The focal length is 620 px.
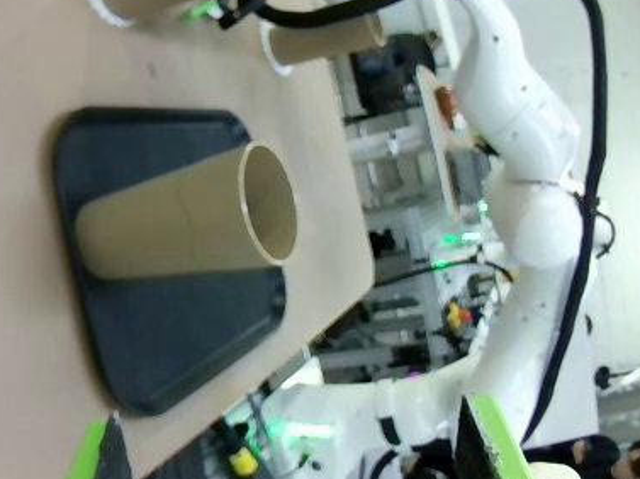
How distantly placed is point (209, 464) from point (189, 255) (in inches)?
19.98

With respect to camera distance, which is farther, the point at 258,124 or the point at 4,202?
the point at 258,124

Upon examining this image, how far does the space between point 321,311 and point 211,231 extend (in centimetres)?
50.4

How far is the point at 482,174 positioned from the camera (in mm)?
2401

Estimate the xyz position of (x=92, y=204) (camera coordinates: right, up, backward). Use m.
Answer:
(-0.174, 0.026, -0.451)

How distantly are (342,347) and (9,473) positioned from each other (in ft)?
7.873

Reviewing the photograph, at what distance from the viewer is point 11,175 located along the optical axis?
0.400m

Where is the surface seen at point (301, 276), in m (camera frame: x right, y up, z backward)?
(-0.025, -0.050, -0.837)

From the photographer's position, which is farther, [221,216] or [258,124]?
[258,124]

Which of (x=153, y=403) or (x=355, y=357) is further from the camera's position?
(x=355, y=357)

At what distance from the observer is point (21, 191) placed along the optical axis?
1.342ft

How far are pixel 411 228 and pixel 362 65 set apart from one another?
4.687 feet

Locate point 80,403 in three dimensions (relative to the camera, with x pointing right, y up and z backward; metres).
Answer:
(-0.176, -0.125, -0.428)

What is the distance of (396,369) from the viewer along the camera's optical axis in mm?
2618

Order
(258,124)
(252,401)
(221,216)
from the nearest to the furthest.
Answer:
(221,216)
(258,124)
(252,401)

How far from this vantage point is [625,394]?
15.551 feet

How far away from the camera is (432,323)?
7.641 feet

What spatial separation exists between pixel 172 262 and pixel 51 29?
227mm

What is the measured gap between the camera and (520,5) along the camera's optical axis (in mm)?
4546

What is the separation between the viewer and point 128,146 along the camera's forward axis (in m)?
0.531

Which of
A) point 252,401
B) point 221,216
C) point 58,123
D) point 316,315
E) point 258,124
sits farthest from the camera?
point 252,401

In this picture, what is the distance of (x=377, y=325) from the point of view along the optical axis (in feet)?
9.234

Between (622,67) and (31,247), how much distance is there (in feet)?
16.424
